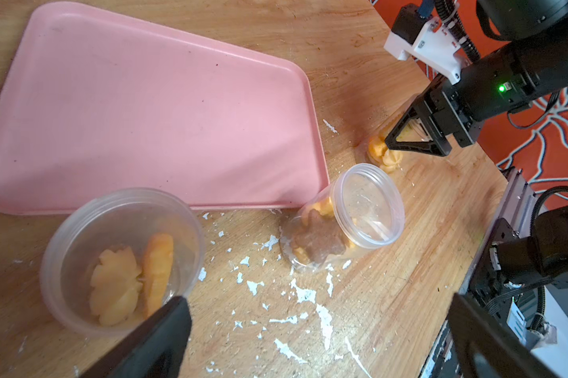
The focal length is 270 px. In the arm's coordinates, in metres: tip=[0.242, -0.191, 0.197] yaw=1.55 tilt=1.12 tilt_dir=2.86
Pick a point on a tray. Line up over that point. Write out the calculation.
Tray: pixel (138, 101)
Spot straight below the gripper: (218, 331)
Gap right in the image ≈ -0.123 m
Gap up in the image ≈ 0.194 m
Image right, in the arm's axes = (cos(yaw), sin(yaw)) = (cos(1.55), sin(1.55)) = (0.021, 1.000)
Image up, in the arm's axes = (-sin(yaw), cos(yaw)) = (-1.000, 0.021)
Move = gap right × image right + gap up × image up = -0.123 × (0.021, 1.000) + 0.194 × (-1.000, 0.021) = (-0.197, -0.119) m
Goal = tip + move = (0.242, -0.191) + (-0.197, -0.119) = (0.045, -0.310) m
Distance to move = √((-0.197)² + (-0.119)²) = 0.230 m
Lined up to begin with (within 0.02 m)? 0.230 ≥ 0.02, so no
